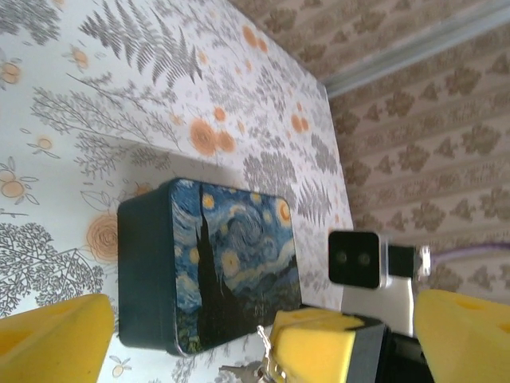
**Need to align with the key at [268, 345]: what's my horizontal and vertical correction in meters? Roughly is fine.**
Lining up the fingers on the key at [268, 345] means moving them 0.00 m right and 0.06 m down.

**How far should you strafe to line up with the box at [223, 263] in meters? Roughly is fine.**
The left-right offset of the box at [223, 263] with respect to the end effector is 0.03 m left.

**Along the tool's pointing axis, how far past the tip is the key at [268, 345] in meters? Roughly is fine.**
The along-axis distance from the fingertips to the key at [268, 345] works out to 0.03 m.

